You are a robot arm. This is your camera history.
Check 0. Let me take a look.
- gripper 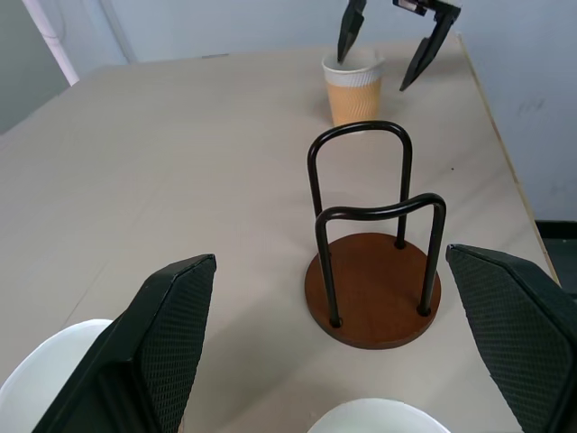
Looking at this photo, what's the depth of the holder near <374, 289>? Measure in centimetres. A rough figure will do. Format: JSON {"result_cm": 25}
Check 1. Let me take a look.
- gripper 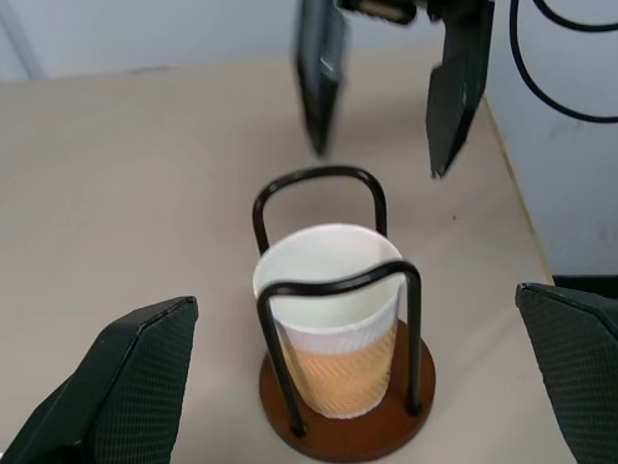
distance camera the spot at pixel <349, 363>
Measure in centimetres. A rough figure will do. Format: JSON {"result_cm": 22}
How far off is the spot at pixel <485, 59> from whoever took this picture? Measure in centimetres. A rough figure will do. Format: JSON {"result_cm": 20}
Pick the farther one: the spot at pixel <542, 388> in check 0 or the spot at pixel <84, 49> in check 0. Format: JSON {"result": "spot at pixel <84, 49> in check 0"}
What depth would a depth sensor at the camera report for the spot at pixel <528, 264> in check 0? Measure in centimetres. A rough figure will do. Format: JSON {"result_cm": 8}
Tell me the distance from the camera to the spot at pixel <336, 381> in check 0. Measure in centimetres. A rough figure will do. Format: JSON {"result_cm": 23}
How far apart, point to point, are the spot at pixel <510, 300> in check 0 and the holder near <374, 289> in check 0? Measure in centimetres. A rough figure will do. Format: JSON {"result_cm": 18}
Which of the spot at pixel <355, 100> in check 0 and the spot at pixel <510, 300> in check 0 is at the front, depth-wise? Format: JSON {"result": "spot at pixel <510, 300> in check 0"}
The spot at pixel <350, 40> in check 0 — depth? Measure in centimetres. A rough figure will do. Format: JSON {"result_cm": 36}
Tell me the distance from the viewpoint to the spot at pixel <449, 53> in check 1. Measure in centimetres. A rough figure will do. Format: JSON {"result_cm": 22}
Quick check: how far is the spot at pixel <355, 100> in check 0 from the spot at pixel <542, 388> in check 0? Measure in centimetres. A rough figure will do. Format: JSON {"result_cm": 36}
